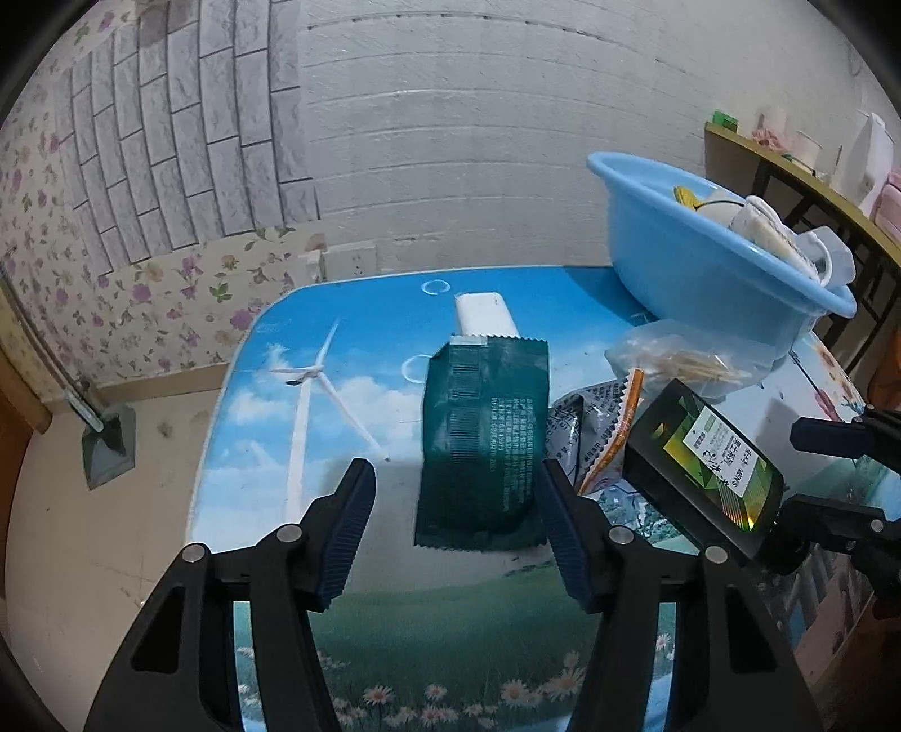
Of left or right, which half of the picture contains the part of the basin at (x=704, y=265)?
right
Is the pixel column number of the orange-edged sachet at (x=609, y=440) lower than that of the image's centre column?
no
